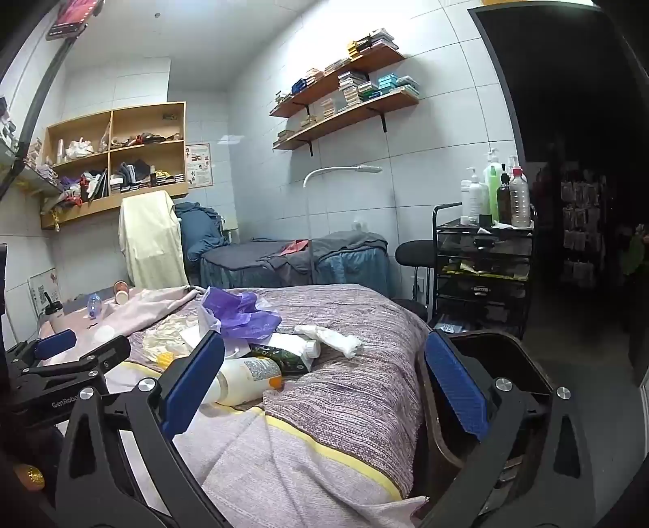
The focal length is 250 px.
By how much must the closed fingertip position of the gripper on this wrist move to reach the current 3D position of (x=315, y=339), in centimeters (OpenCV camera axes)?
(-1.6, 7.8, 23.3)

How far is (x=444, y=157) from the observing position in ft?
3.593

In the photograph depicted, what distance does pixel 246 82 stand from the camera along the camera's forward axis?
7.785ft

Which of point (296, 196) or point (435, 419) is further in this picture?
point (296, 196)

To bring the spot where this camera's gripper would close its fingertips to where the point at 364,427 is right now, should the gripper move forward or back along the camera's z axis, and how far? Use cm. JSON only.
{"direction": "forward", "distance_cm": 7.6}

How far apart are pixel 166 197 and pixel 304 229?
3.827 ft

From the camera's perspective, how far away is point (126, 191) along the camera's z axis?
150.1 centimetres

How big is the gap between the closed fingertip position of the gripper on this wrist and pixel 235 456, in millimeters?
156

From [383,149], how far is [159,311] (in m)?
1.389

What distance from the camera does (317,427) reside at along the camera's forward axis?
0.673ft

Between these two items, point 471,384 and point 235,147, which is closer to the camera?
point 471,384

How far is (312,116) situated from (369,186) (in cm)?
64.1

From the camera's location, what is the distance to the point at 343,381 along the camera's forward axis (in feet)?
0.900

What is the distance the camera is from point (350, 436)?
0.636ft

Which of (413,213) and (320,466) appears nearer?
(320,466)

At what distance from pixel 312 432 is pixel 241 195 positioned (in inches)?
120.48

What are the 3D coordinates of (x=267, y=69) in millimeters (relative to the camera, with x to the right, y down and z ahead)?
(-626, -2057, 2024)

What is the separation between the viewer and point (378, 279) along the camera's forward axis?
1.278 meters

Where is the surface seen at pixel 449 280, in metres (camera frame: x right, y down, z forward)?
(0.422, 0.061, 0.782)

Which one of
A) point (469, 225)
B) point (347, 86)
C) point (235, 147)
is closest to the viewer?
point (469, 225)

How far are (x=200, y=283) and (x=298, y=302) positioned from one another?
1.954 metres

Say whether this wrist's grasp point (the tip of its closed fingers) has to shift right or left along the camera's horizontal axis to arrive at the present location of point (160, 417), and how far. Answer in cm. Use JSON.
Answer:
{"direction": "left", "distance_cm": 5.5}

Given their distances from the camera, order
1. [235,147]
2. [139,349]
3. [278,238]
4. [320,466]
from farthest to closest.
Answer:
[235,147], [278,238], [139,349], [320,466]

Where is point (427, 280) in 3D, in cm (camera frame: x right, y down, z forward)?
(49.0, 8.6, 113.9)

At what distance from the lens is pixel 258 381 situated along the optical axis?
0.290 m

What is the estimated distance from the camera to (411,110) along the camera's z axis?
1139mm

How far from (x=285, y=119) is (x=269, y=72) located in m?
0.743
